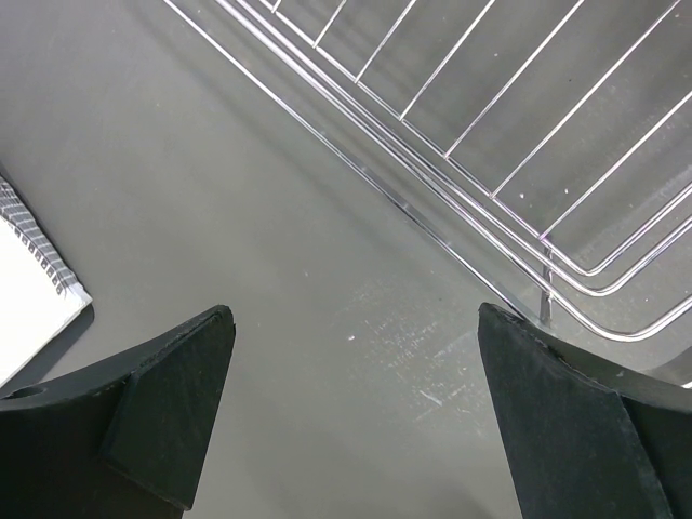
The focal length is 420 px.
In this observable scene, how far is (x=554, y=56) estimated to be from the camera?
0.671 ft

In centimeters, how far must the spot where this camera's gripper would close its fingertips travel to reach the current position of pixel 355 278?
11.0

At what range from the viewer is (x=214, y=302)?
29.5 cm

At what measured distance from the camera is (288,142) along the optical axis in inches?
10.11

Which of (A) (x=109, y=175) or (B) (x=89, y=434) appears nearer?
(B) (x=89, y=434)

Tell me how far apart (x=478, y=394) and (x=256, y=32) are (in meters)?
0.25

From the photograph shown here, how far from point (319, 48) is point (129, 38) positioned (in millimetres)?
139

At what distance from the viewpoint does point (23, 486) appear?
0.199ft

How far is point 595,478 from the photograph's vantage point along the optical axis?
7.5 cm

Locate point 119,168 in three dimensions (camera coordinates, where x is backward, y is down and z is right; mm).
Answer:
(-301, -66, -167)

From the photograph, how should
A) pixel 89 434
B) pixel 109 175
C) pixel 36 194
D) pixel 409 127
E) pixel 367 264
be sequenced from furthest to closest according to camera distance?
pixel 36 194 > pixel 109 175 > pixel 367 264 > pixel 409 127 > pixel 89 434

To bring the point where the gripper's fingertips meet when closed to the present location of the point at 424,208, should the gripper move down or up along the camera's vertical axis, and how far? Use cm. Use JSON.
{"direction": "up", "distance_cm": 4.8}

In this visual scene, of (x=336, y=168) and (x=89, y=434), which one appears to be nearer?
(x=89, y=434)

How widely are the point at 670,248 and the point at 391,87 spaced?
163mm

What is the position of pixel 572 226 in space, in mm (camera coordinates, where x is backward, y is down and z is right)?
(-215, -17, 113)

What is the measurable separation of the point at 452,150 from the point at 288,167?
0.324 ft

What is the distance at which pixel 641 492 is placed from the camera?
0.07 m

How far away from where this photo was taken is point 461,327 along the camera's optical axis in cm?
24.3

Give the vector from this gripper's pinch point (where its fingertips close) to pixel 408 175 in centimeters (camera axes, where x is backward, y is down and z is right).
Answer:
(-8.8, -6.7, 3.1)

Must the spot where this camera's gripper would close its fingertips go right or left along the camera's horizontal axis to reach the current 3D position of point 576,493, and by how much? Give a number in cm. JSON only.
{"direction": "right", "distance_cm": 4.3}

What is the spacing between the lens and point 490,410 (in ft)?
0.81

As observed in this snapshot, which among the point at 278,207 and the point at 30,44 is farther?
the point at 30,44

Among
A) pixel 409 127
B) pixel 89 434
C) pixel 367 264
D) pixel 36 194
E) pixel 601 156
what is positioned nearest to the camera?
pixel 89 434

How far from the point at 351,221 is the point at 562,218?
0.376 ft

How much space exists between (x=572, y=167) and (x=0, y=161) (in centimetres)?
41.6

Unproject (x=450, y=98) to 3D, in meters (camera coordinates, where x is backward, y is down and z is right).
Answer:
(-0.223, -0.086, 0.052)

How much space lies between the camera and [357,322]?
0.864 feet
